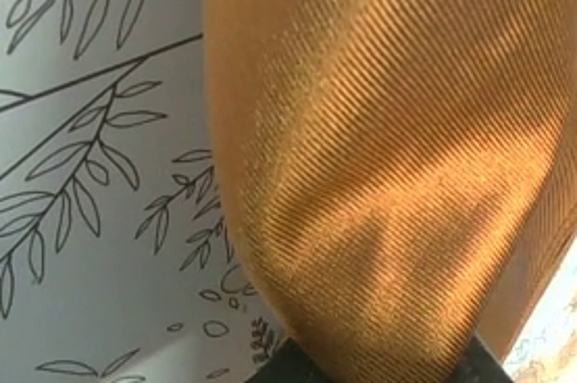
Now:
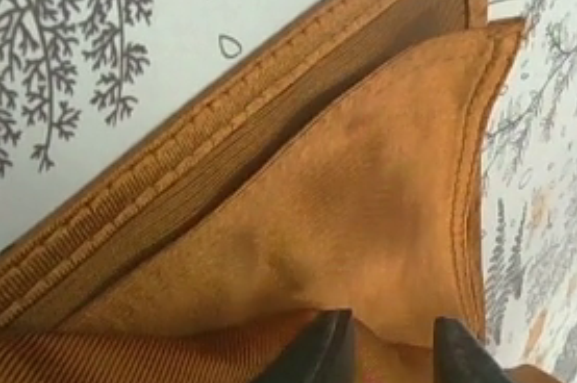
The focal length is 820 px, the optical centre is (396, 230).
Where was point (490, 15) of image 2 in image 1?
out of view
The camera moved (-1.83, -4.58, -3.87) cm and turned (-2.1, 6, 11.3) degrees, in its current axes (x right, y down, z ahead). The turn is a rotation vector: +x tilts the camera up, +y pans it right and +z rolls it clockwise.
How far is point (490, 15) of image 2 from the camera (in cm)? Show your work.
In image 1: out of view, so can't triangulate
Depth ≈ 19.2 cm
